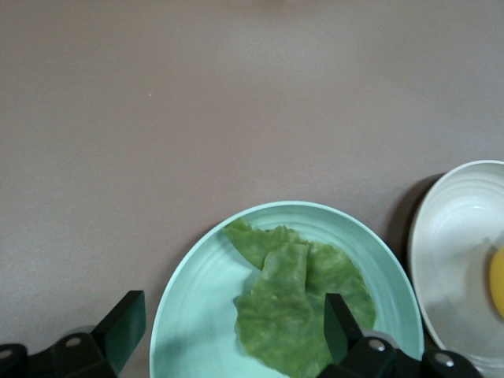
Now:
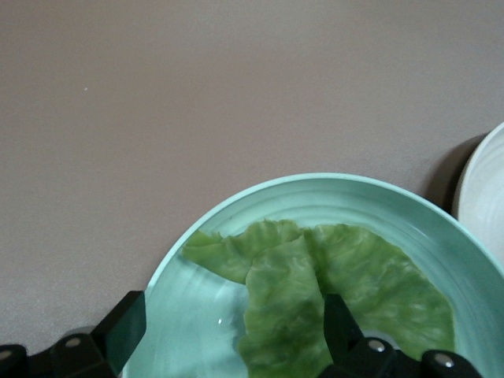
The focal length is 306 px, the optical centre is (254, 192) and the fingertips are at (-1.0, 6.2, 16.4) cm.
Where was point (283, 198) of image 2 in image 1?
[295, 214]
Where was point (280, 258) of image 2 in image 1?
[293, 253]
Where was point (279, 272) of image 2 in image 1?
[289, 262]
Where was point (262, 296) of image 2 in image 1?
[273, 273]
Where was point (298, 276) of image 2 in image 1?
[299, 268]
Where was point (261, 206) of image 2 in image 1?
[279, 215]
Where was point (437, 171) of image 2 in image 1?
[405, 196]
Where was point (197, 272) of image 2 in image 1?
[223, 248]
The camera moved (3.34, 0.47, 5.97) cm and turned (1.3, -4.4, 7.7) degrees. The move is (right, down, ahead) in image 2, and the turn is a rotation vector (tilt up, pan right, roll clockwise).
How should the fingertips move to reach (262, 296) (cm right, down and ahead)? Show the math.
In image 1: (273, 273)
Lens distortion: small
Corrected for the turn = (273, 273) rotated by (-1.3, 4.4, -7.7) degrees = (308, 276)
Shift in x = 308 - 262 = 46 px
Pixels from centre = 308 - 254 = 54 px
Depth = (focal length × move right - pixels from centre × move ahead) / shift = (306 × 3.34 - 54 × 5.97) / 46 = (1022.04 - 322.38) / 46 = 699.66 / 46 = 15.2 cm
Right of the camera = (x - centre x) × depth / focal length = (262 - 254) × 15.2 / 306 = 0.4 cm
Down from the camera = (y - centre y) × depth / focal length = (296 - 192) × 15.2 / 306 = 5.2 cm
Offset = (right, down, depth) - fingertips = (0.4, 5.2, 15.2) - (-1.0, 6.2, 16.4) = (1.4, -1.0, -1.2) cm
Between the fingers? maybe
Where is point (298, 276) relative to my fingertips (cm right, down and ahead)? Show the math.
In image 1: (299, 268)
Lens distortion: small
Corrected for the turn = (299, 268) rotated by (-1.3, 4.4, -7.7) degrees = (334, 268)
Shift in x = 334 - 298 = 36 px
Pixels from centre = 334 - 254 = 80 px
Depth = (focal length × move right - pixels from centre × move ahead) / shift = (306 × 3.34 - 80 × 5.97) / 36 = (1022.04 - 477.6) / 36 = 544.44 / 36 = 15.1 cm
Right of the camera = (x - centre x) × depth / focal length = (298 - 254) × 15.1 / 306 = 2.2 cm
Down from the camera = (y - centre y) × depth / focal length = (276 - 192) × 15.1 / 306 = 4.1 cm
Offset = (right, down, depth) - fingertips = (2.2, 4.1, 15.1) - (-1.0, 6.2, 16.4) = (3.2, -2.1, -1.3) cm
Between the fingers? no
